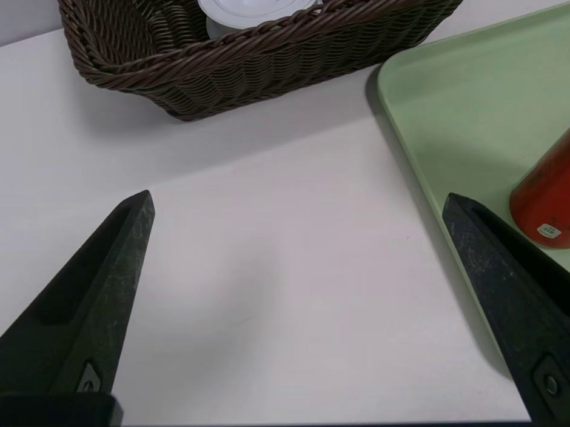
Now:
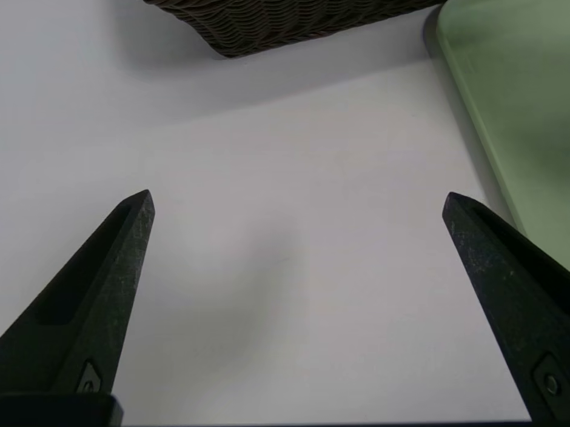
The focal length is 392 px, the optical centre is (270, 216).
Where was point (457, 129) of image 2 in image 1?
[402, 181]
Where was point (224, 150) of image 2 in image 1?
[185, 212]
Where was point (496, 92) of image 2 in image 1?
[434, 144]
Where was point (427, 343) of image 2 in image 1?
[387, 391]
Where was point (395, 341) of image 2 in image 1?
[356, 393]
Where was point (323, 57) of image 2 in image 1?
[275, 117]
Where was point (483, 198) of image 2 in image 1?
[430, 246]
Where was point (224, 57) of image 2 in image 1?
[181, 122]
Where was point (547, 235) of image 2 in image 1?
hidden
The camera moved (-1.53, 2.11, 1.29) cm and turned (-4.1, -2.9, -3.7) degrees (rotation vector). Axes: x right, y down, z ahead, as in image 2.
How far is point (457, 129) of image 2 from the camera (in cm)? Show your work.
In image 1: (402, 181)
Lens distortion: small
Without the rotation = (402, 181) rotated by (4.1, 2.9, 3.7) degrees = (429, 161)
Parallax in y = 161 - 129 = 32 px
Pixels from centre = 161 - 216 = -55 px
Depth = (focal length * move down - pixels from centre * move ahead) / parallax = (392 * 2.11 - (-55) * 1.29) / 32 = (827.12 - (-70.95)) / 32 = 898.07 / 32 = 28.1 cm
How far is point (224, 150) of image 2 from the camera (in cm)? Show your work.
In image 1: (185, 212)
Lens distortion: small
Without the rotation = (185, 212) rotated by (4.1, 2.9, 3.7) degrees = (207, 179)
Parallax in y = 179 - 150 = 29 px
Pixels from centre = 179 - 216 = -37 px
Depth = (focal length * move down - pixels from centre * move ahead) / parallax = (392 * 2.11 - (-37) * 1.29) / 29 = (827.12 - (-47.73)) / 29 = 874.85 / 29 = 30.2 cm
